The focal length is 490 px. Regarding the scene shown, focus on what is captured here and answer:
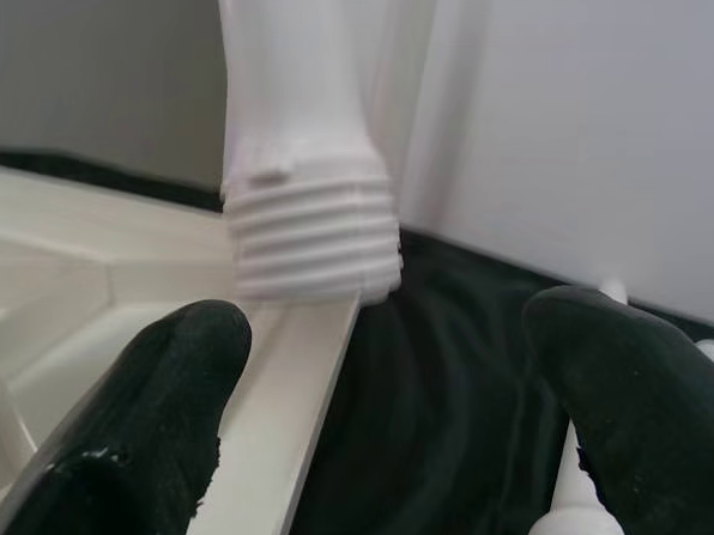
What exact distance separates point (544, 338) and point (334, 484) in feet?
0.618

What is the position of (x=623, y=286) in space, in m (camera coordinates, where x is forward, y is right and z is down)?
(0.476, 0.262, 0.019)

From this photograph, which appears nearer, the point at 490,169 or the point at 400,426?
the point at 400,426

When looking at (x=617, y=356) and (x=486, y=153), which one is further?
(x=486, y=153)

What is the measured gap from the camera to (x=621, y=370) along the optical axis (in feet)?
0.237

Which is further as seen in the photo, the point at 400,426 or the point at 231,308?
the point at 400,426

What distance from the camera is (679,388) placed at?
0.064 meters

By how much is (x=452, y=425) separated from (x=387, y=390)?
0.048 meters

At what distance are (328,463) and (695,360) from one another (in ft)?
0.721

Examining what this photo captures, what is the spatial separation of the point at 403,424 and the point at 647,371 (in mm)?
247

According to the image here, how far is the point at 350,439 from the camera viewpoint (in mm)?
278

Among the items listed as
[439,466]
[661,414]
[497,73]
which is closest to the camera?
[661,414]

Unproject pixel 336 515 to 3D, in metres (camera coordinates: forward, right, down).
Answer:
(0.229, -0.010, 0.118)

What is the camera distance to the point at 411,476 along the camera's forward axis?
26.1 cm

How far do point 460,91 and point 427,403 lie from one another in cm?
32.4

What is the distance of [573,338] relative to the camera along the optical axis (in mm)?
84

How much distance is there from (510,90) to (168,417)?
1.604ft

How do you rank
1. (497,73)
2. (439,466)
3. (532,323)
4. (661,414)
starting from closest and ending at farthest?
(661,414) < (532,323) < (439,466) < (497,73)

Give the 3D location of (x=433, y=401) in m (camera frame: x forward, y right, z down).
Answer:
(0.330, 0.052, 0.092)

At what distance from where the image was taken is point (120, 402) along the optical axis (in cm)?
6.1

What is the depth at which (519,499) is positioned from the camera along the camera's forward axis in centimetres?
26.1

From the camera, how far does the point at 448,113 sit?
502mm

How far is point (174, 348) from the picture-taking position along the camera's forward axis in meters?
0.072
